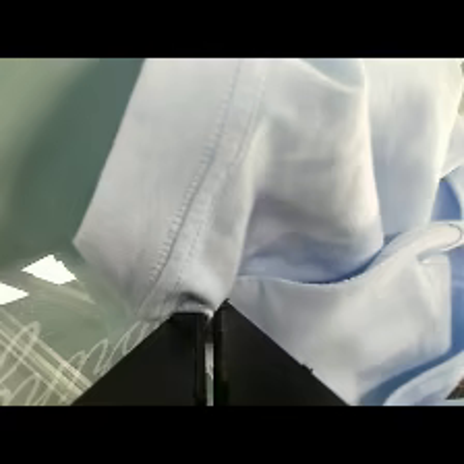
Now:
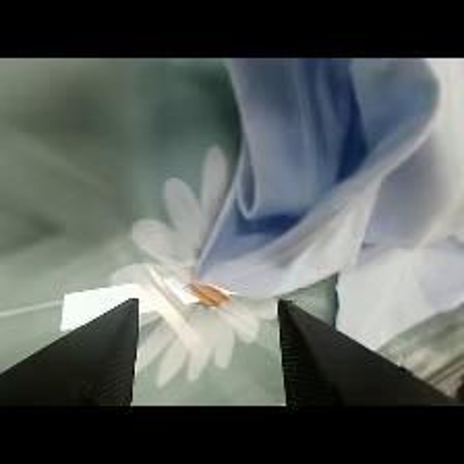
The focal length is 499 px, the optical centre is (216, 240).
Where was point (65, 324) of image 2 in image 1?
out of view
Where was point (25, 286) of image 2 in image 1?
out of view
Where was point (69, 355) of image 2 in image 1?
on the gripper
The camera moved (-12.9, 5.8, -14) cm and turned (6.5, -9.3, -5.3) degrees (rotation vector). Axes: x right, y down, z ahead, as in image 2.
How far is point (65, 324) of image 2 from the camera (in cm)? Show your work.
Match in image 1: out of view, so can't triangulate
Estimated depth ≈ 18.8 cm
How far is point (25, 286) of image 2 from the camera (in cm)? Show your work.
Match in image 1: out of view, so can't triangulate
Estimated depth ≈ 17.1 cm
